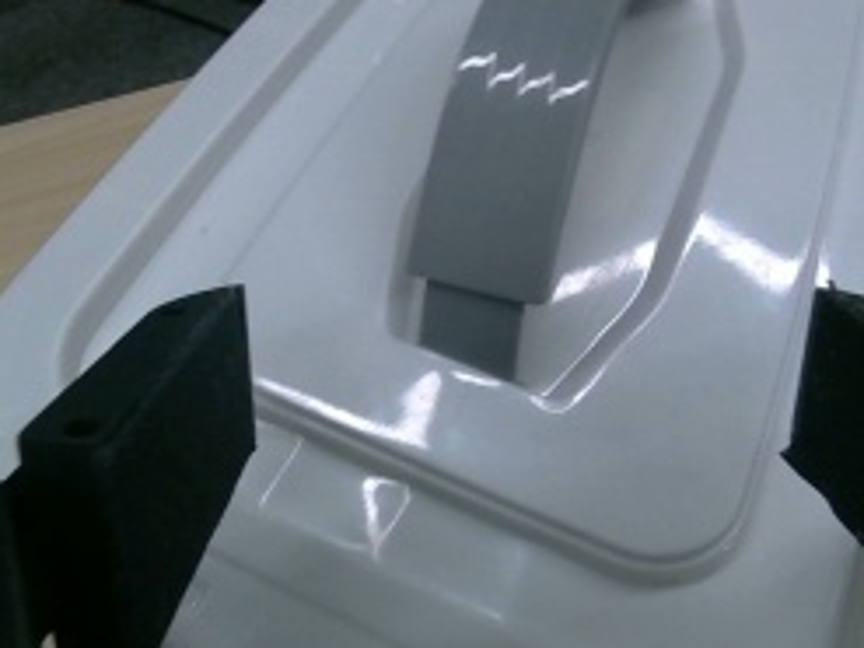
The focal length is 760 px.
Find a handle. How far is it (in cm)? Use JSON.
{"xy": [550, 103], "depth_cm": 12.3}
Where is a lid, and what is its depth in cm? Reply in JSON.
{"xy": [841, 208], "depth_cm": 15.4}
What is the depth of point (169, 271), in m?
0.146
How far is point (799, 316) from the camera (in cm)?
13.9
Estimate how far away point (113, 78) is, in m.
1.292
